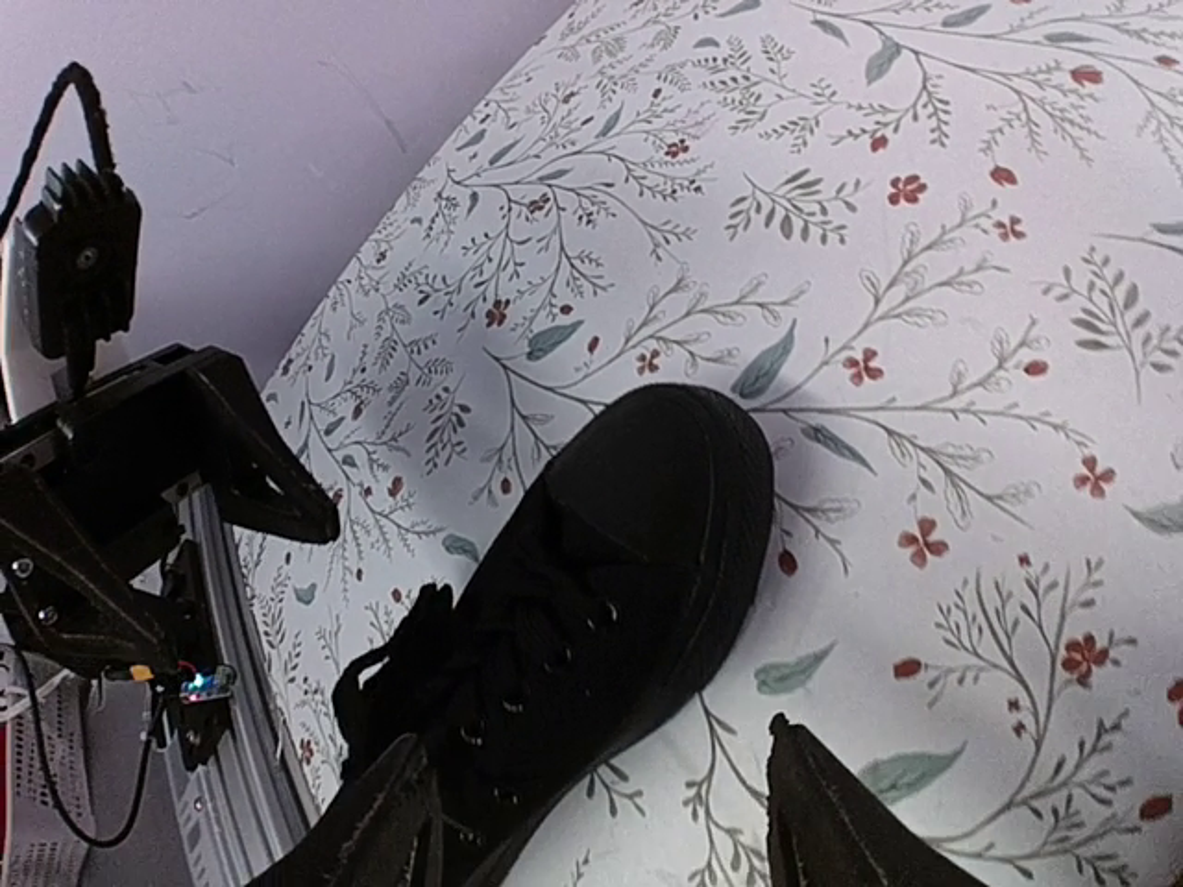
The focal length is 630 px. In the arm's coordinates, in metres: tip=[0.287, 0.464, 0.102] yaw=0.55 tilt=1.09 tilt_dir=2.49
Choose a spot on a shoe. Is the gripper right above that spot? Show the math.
Shoe: at (605, 605)
Spot straight below the gripper: (784, 756)
Offset right in the image ≈ -0.028 m
Offset up in the image ≈ 0.042 m
Image right, in the arm's axes = (cos(yaw), sin(yaw)) = (cos(0.55), sin(0.55)) = (0.853, 0.523)
Image up, in the arm's axes = (-sin(yaw), cos(yaw)) = (-0.523, 0.853)
Move = offset right × image right + offset up × image up = -0.028 × (0.853, 0.523) + 0.042 × (-0.523, 0.853) = (-0.046, 0.021) m
New position = tip + move = (0.287, 0.464) + (-0.046, 0.021) = (0.241, 0.485) m
Length of the move = √((-0.046)² + 0.021²) = 0.051 m
Lined up (within 0.02 m)? 0.051 ≥ 0.02, so no
